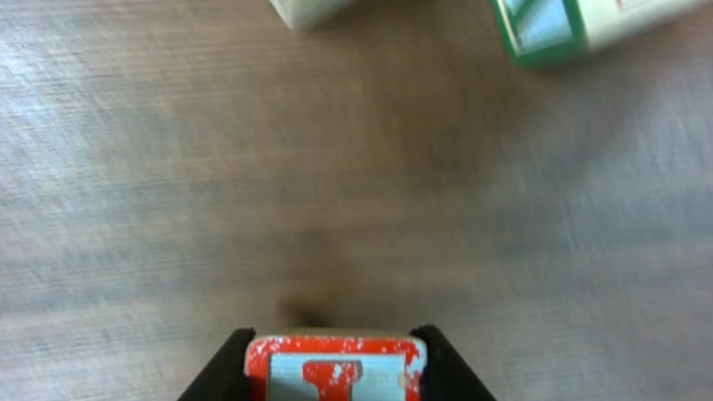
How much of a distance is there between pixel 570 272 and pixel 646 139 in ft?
0.13

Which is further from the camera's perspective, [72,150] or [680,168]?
[680,168]

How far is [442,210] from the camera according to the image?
0.11 meters

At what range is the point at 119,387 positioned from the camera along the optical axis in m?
0.11

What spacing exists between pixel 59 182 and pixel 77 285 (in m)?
0.03

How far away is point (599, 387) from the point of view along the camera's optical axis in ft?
0.42

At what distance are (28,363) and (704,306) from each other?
180 mm

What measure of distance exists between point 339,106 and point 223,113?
2.7 cm

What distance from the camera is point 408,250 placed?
114mm

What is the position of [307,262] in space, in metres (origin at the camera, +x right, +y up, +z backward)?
(-0.012, -0.015, -0.111)

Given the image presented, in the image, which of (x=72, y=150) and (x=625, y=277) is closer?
(x=72, y=150)

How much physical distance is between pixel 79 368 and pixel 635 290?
0.483ft

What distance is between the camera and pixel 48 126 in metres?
0.10

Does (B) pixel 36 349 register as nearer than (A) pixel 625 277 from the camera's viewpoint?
Yes

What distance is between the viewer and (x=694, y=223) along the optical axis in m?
0.13

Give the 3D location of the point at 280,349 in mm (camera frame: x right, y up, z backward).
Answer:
(-13, -25, -74)

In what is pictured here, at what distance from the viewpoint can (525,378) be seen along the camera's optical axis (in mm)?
125

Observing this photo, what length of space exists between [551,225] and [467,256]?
0.02m

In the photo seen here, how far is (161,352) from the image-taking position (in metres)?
0.11

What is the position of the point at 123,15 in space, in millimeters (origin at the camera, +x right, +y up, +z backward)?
(-52, 41, -97)

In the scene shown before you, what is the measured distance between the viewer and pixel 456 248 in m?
0.12
